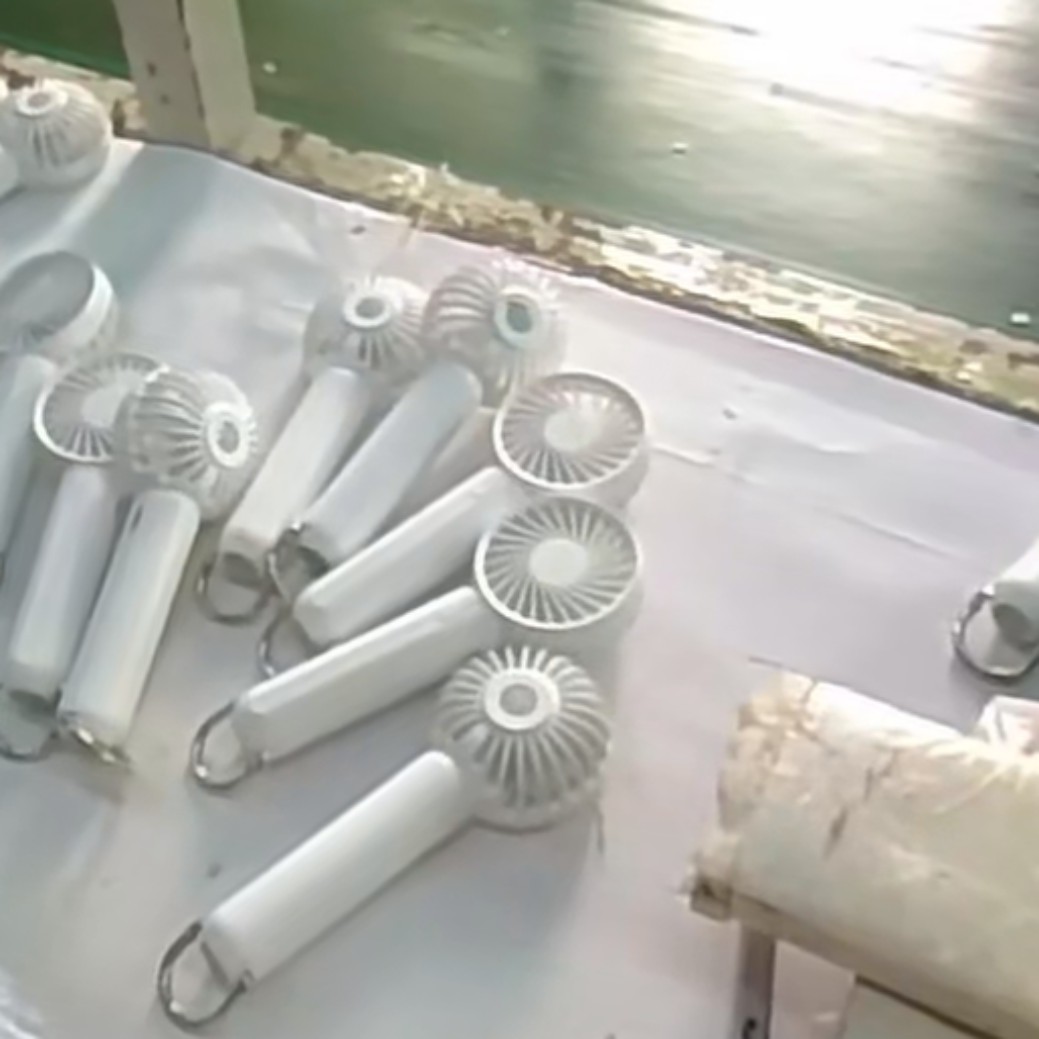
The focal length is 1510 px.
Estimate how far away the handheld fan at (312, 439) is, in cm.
58.2
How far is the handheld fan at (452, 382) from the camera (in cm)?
58.2
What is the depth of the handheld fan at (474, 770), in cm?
47.6
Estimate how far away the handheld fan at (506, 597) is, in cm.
50.8
